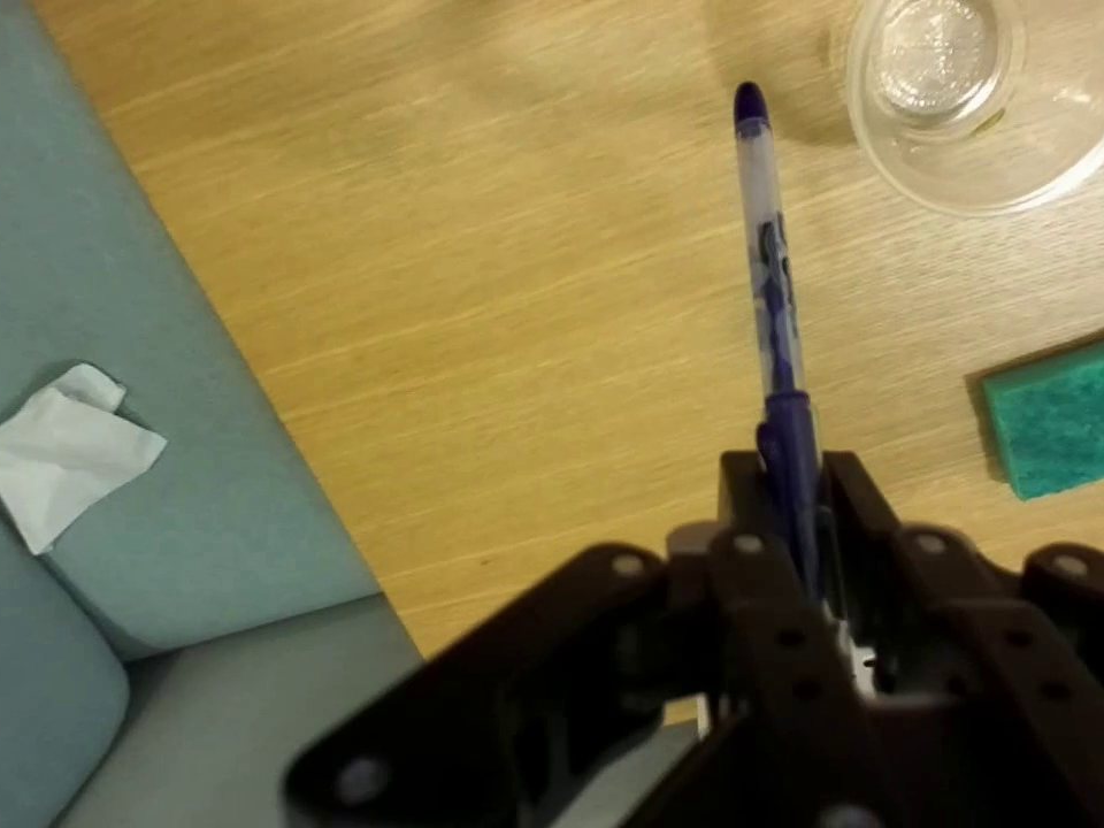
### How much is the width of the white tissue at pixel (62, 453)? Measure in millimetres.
Approximately 100mm.

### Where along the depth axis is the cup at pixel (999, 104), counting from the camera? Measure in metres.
Approximately 0.340m.

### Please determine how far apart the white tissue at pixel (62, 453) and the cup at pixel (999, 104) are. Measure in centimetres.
Approximately 73.9cm.

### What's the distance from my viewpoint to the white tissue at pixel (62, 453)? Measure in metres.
Approximately 0.704m.

